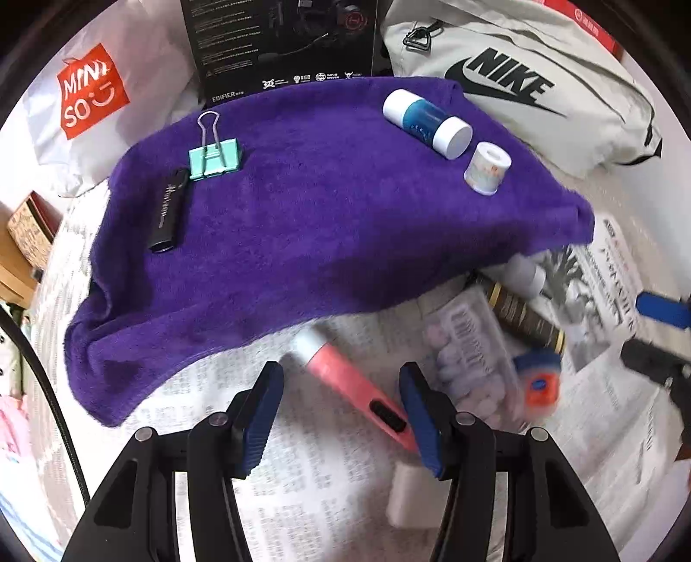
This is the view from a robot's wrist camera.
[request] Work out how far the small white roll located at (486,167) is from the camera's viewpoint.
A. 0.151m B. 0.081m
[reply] A
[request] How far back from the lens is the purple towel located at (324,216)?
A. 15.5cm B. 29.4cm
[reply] A
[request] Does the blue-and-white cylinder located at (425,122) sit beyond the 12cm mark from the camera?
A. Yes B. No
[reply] A
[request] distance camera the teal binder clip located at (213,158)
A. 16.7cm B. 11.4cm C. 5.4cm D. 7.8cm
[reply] A
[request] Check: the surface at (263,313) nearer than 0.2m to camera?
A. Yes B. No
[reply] A
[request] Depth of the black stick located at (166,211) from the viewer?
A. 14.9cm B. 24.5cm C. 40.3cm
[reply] A
